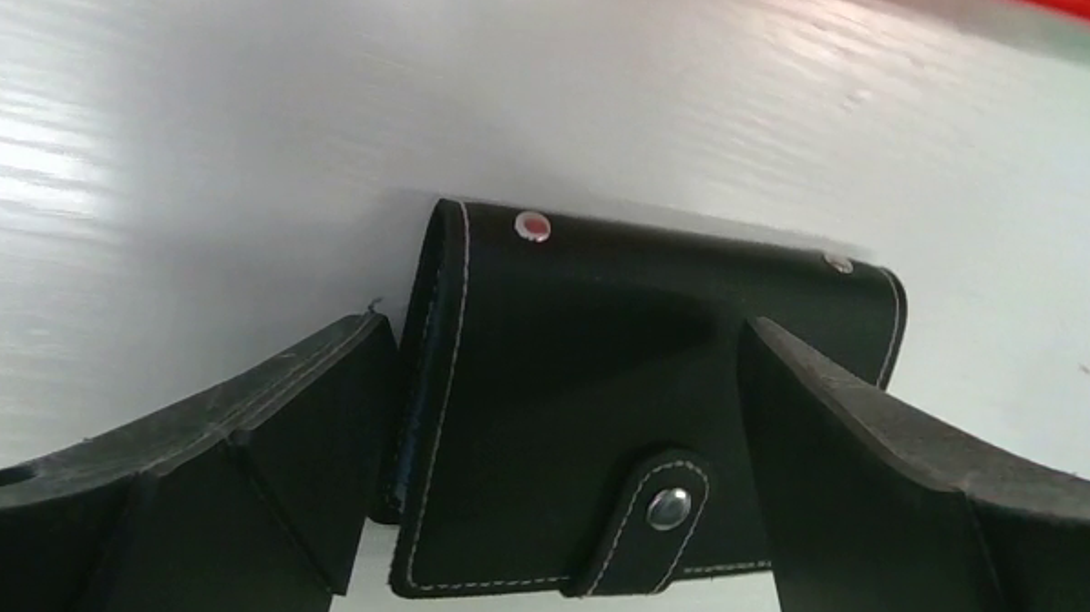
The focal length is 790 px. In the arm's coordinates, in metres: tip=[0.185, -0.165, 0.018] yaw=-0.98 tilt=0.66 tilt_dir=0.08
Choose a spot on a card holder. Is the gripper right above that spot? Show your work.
Card holder: at (622, 399)
Spot straight below the gripper: (560, 330)
Error right in the image ~ 0.010 m
Error up in the image ~ -0.014 m
Image right, in the arm's axes = (cos(yaw), sin(yaw)) = (cos(-0.98), sin(-0.98)) = (0.557, -0.830)
Image up, in the arm's axes = (-sin(yaw), cos(yaw)) = (0.830, 0.557)
Move = error right * image right + error up * image up = 0.010 * (0.557, -0.830) + (-0.014) * (0.830, 0.557) = (-0.006, -0.016) m
Target = tip + move = (0.185, -0.165) + (-0.006, -0.016) = (0.179, -0.181) m
Distance to move = sqrt((-0.006)**2 + (-0.016)**2) = 0.017 m
Lined up (within 0.02 m)? 0.017 < 0.02, so yes
